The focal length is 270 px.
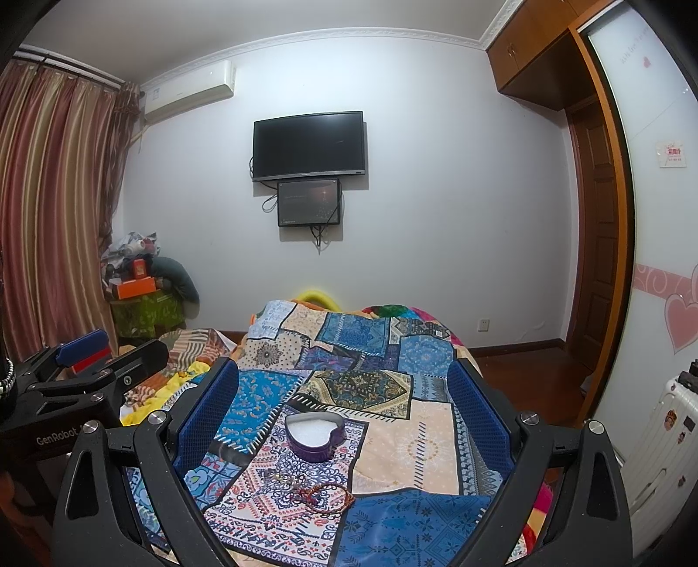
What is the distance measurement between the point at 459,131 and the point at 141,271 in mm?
2277

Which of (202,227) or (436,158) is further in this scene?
(202,227)

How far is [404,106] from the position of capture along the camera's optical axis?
146.9 centimetres

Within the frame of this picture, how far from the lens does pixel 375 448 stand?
39.5 cm

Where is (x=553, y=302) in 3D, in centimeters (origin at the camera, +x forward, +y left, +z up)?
(167.2, -171.8, -10.7)

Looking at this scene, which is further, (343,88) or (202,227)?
(202,227)

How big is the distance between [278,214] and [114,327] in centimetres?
146.2

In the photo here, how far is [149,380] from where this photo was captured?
2.620ft

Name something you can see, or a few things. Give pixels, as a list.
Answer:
- curtain [48,209]
- wardrobe door [654,218]

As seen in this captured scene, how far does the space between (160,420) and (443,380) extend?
0.68 m

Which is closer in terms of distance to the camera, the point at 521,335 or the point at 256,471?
the point at 256,471

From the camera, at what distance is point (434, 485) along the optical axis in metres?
0.30

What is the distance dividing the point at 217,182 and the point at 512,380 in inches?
95.90

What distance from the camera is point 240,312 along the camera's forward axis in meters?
1.84

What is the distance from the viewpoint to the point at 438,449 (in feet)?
1.25

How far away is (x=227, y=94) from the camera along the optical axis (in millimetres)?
1505

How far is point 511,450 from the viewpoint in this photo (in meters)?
0.06

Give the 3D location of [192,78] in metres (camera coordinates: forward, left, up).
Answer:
(1.369, 1.138, 1.628)
